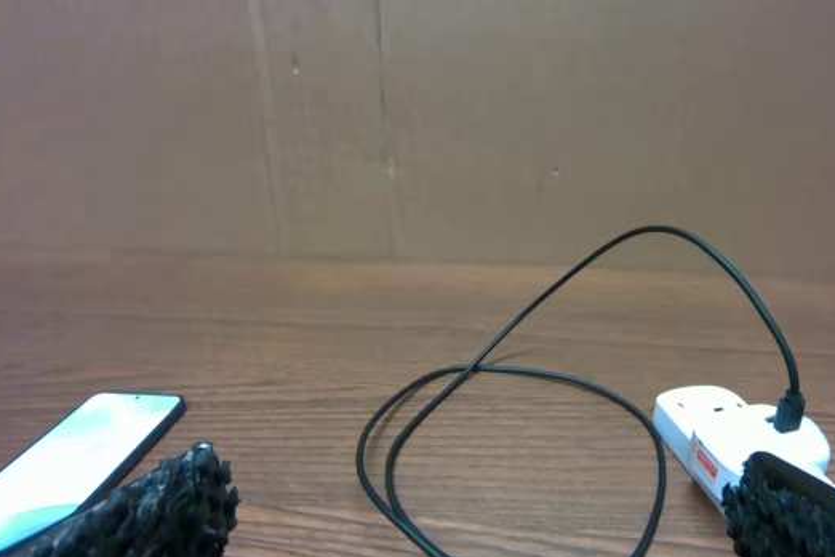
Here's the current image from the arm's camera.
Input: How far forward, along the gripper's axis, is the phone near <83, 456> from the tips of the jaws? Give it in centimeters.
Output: About 18.6 cm.
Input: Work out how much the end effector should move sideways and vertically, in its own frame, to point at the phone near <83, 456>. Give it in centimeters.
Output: Left 26.7 cm / down 17.0 cm.
